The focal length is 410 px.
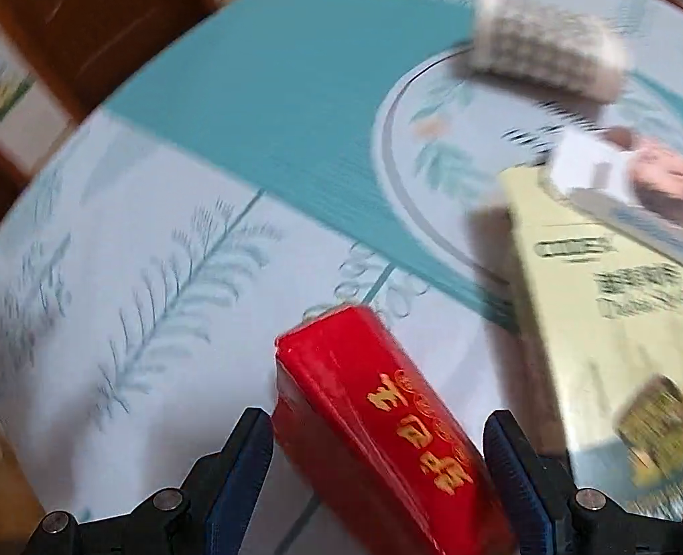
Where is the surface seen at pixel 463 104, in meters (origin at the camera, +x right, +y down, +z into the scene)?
(0.071, -0.106, 0.225)

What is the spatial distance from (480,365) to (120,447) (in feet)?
0.57

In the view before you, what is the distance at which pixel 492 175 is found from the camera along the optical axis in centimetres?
19.7

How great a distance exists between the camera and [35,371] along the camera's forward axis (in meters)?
0.20

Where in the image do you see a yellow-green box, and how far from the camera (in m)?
[641, 354], 0.114 m

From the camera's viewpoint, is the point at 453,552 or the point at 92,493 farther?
the point at 92,493

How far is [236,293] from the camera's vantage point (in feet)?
0.63

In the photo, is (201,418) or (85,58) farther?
(85,58)

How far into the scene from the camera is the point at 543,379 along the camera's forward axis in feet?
0.42

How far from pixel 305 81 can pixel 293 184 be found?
98 mm

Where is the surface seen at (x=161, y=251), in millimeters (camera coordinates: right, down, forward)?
(-101, -16, 215)

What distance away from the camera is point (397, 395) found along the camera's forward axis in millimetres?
116

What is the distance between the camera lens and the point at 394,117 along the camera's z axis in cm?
22.8

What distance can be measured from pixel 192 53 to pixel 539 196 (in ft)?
1.09

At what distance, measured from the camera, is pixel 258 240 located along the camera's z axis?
0.20m

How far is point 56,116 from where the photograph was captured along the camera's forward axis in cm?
144.5

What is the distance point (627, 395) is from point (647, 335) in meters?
0.02

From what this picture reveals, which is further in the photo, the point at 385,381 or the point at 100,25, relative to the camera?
the point at 100,25
